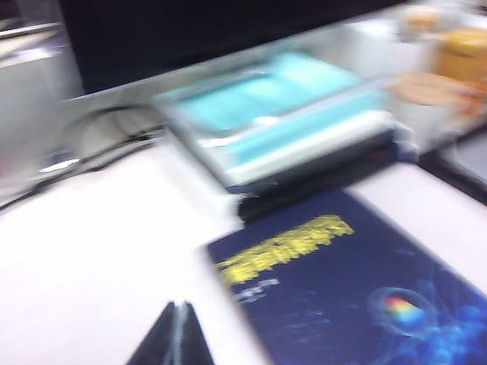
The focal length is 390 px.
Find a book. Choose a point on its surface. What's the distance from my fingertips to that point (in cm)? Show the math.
Where the fingertips would meet: at (179, 315), depth ≈ 9.5 cm
Book: at (334, 287), depth ≈ 37.5 cm
Ahead = object depth - fingertip depth = 37.5 - 9.5 = 28.0 cm
Right of the fingertips ≈ 12.0 cm
Down from the fingertips ≈ 8.5 cm
Total distance = sqrt(ahead^2 + right^2 + down^2) = sqrt(28.0^2 + 12.0^2 + 8.5^2) = 31.6 cm
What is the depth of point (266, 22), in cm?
45.6
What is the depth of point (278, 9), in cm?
45.6
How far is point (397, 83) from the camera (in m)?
0.588
